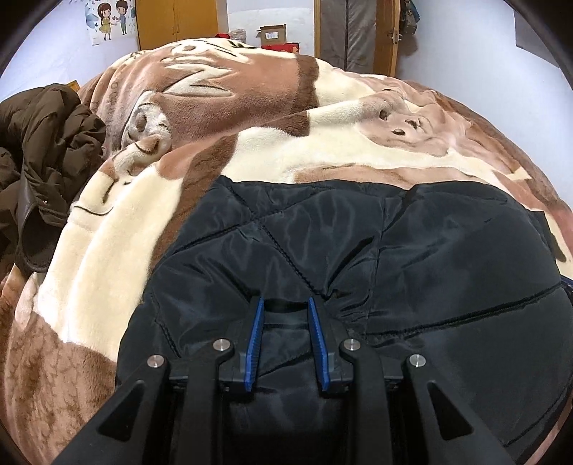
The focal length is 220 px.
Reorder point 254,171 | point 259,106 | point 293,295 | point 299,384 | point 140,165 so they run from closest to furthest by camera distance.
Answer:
1. point 299,384
2. point 293,295
3. point 254,171
4. point 140,165
5. point 259,106

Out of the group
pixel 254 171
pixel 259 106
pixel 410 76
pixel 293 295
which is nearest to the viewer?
pixel 293 295

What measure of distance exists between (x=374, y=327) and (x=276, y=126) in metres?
0.345

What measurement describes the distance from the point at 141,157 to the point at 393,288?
41.2 centimetres

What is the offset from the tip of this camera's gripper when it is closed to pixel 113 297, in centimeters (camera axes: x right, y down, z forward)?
(-17.9, 2.0, 4.7)

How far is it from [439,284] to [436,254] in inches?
0.71

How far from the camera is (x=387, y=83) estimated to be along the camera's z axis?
486 millimetres

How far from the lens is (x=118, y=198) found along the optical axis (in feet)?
0.871

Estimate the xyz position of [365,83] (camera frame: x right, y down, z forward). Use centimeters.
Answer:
(21.7, -42.2, 43.1)

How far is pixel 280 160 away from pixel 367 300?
0.822 ft

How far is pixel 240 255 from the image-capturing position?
0.117m

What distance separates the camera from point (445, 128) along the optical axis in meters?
0.397

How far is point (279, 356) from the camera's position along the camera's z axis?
87mm

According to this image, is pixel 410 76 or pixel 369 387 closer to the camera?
pixel 369 387

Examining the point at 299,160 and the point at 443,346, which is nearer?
the point at 443,346

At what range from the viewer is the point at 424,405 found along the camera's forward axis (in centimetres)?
4.0

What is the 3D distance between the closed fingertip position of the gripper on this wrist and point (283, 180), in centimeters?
18.5

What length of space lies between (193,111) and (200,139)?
0.060 m

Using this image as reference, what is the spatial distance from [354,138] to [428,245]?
324 millimetres

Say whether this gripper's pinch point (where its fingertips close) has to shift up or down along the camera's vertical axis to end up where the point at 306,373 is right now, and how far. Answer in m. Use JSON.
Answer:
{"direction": "down", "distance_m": 0.020}

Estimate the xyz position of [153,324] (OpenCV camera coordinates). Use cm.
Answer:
(-7.0, 4.4, 9.9)

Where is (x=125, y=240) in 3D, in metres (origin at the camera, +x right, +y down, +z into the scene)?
(-0.193, -0.006, 0.221)

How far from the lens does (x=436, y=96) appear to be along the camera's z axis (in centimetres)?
56.8

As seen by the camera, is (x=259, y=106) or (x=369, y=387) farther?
(x=259, y=106)

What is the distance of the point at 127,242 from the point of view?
0.220 metres

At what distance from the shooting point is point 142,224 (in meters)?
0.239

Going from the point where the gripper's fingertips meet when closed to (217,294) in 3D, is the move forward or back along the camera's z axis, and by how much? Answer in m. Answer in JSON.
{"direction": "back", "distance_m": 0.024}
